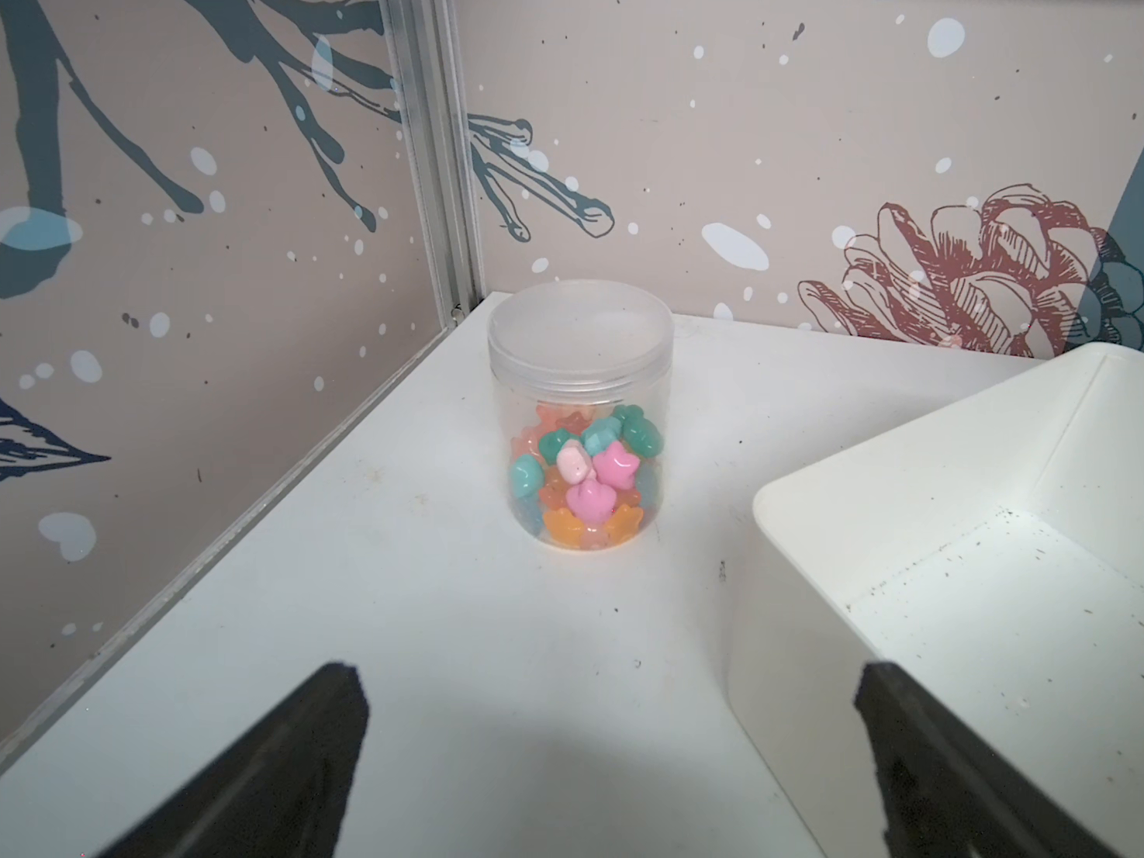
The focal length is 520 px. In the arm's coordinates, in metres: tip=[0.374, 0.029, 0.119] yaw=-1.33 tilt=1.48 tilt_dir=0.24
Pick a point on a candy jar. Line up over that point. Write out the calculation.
Candy jar: pixel (582, 416)
Spot straight below the gripper: below the picture
Gap right in the picture ≈ -0.011 m
Gap up in the picture ≈ 0.125 m
Picture right, in the arm's axes = (cos(yaw), sin(yaw)) = (cos(-1.33), sin(-1.33)) = (0.238, -0.971)
Picture up, in the arm's axes = (-sin(yaw), cos(yaw)) = (0.971, 0.238)
Move = gap right * picture right + gap up * picture up = -0.011 * (0.238, -0.971) + 0.125 * (0.971, 0.238) = (0.119, 0.040) m
New position = tip + move = (0.374, 0.029) + (0.119, 0.040) = (0.493, 0.069) m
Length of the move = sqrt(0.119^2 + 0.040^2) = 0.126 m
Lined up already (within 0.02 m)? 0.126 >= 0.02, so no
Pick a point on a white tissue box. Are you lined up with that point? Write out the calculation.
White tissue box: pixel (786, 617)
Spot straight below the gripper: below the picture
Gap right in the picture ≈ 0.051 m
Gap up in the picture ≈ 0.040 m
Picture right, in the arm's axes = (cos(yaw), sin(yaw)) = (cos(-1.33), sin(-1.33)) = (0.238, -0.971)
Picture up, in the arm's axes = (-sin(yaw), cos(yaw)) = (0.971, 0.238)
Move = gap right * picture right + gap up * picture up = 0.051 * (0.238, -0.971) + 0.040 * (0.971, 0.238) = (0.051, -0.040) m
New position = tip + move = (0.374, 0.029) + (0.051, -0.040) = (0.425, -0.011) m
Length of the move = sqrt(0.051^2 + (-0.040)^2) = 0.065 m
Lined up (within 0.02 m)? 0.065 >= 0.02, so no
